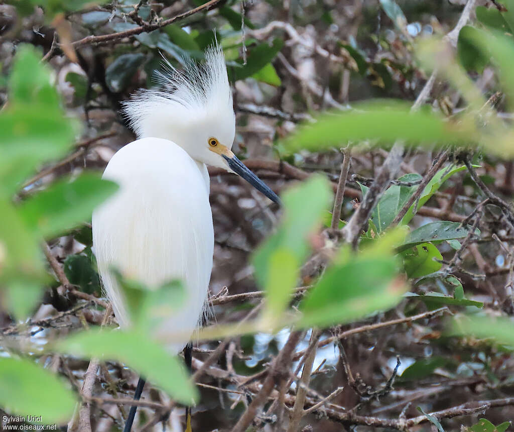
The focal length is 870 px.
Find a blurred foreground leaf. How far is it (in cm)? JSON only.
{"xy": [134, 358], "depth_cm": 48.9}
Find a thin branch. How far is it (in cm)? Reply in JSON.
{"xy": [375, 327], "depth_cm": 88.0}
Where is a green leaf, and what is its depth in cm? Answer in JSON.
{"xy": [378, 127], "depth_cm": 47.9}
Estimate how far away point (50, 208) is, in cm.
50.7
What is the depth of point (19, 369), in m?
0.503
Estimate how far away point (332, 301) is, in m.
0.494
